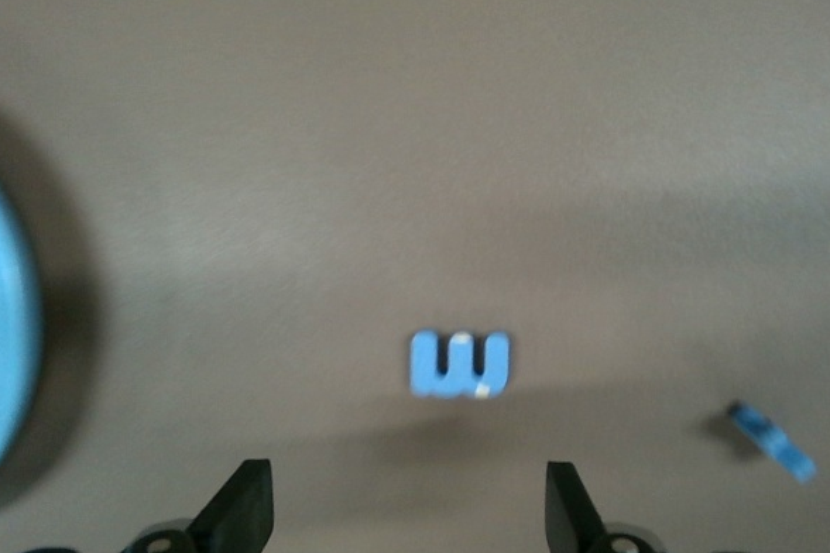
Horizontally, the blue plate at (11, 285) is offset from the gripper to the left.
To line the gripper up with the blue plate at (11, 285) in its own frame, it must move 6 cm up.
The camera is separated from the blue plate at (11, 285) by 19 cm.
